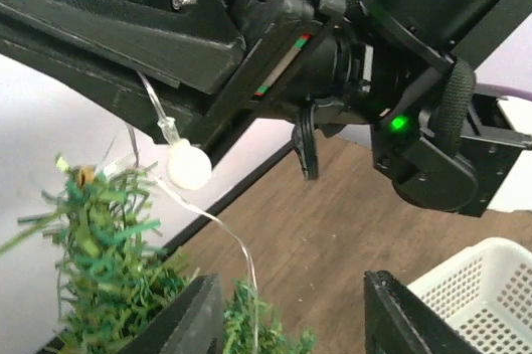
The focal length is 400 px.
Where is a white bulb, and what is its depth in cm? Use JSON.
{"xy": [189, 163], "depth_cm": 13.5}
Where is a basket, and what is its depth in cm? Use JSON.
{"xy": [515, 309], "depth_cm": 56.2}
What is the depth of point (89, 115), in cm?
50.5
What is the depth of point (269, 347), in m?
0.25
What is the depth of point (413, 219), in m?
0.74
